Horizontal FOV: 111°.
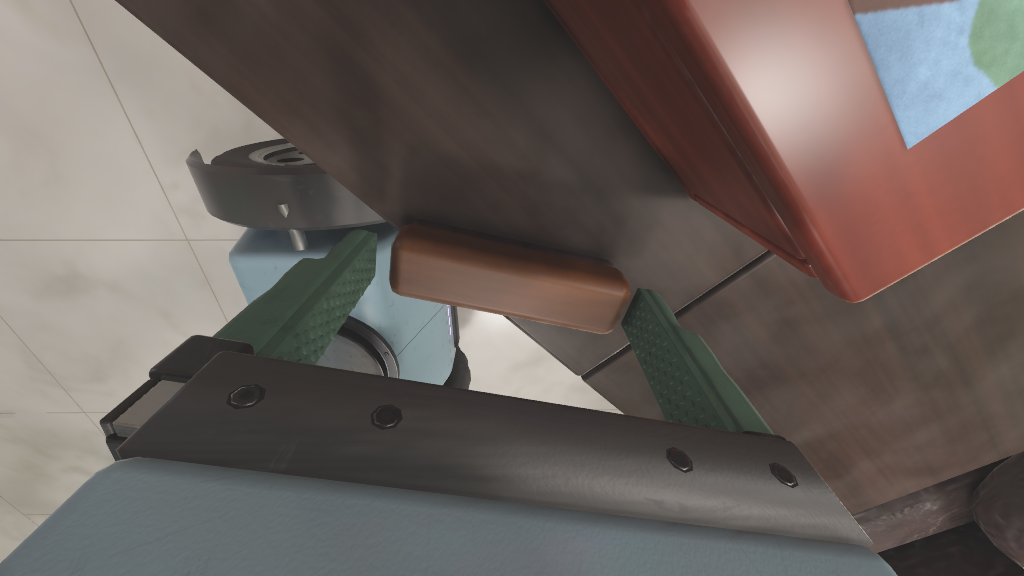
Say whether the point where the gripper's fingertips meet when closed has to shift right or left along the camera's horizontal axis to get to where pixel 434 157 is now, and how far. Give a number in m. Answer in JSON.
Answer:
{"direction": "left", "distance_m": 0.031}

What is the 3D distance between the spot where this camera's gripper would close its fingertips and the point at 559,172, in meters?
0.051

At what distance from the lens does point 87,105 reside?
2.190ft

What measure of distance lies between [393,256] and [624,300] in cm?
9.4

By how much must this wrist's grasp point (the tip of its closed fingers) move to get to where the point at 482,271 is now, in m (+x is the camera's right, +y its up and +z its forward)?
(-0.010, 0.004, -0.013)

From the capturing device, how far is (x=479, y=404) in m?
0.063

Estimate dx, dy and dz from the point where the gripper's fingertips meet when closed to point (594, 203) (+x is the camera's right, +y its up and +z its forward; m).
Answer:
(0.038, 0.035, 0.007)

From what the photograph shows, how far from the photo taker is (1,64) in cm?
63.4

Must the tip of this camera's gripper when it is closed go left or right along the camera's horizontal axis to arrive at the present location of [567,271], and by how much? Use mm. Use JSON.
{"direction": "right", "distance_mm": 24}

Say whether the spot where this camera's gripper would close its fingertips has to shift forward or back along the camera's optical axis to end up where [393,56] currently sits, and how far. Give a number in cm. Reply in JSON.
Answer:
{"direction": "back", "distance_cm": 2.2}

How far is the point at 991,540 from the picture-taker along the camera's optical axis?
0.419m

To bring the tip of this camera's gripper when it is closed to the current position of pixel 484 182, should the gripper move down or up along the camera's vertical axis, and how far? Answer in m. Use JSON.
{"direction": "up", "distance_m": 0.043}

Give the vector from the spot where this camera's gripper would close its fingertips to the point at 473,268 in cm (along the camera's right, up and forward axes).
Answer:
(-1.3, 0.5, -1.4)

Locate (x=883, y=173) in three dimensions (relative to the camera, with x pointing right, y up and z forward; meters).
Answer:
(0.072, 0.022, 0.069)

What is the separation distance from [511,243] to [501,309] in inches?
1.23

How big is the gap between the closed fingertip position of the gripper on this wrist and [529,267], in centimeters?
1.5

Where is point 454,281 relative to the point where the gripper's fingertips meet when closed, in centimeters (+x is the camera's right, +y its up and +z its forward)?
(-2.1, 0.0, -1.1)

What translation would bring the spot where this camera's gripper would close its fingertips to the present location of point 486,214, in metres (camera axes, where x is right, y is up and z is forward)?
(-0.010, 0.030, 0.009)

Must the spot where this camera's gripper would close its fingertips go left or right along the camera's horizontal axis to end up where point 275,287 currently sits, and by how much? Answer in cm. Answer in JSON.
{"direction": "left", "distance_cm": 6.3}

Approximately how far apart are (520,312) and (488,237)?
0.037m
